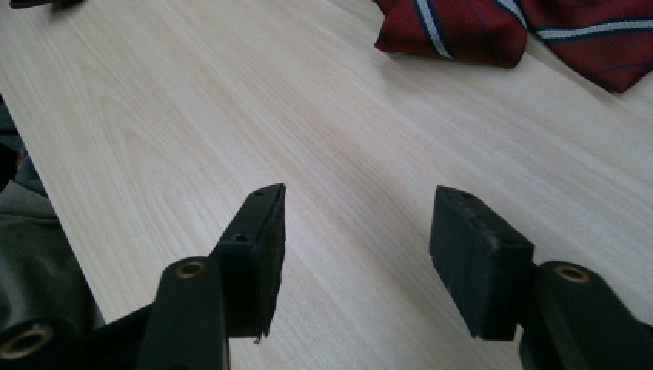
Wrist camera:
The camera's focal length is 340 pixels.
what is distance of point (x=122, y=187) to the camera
Roughly 20.5 centimeters from the viewpoint.
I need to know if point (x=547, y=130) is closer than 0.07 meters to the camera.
no
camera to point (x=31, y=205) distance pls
That's 30.1 centimeters.
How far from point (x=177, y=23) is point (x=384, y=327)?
Close to 23.0 centimeters.
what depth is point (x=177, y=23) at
Close to 22.9 centimeters.
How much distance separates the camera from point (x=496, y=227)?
It's about 7.4 centimeters away.
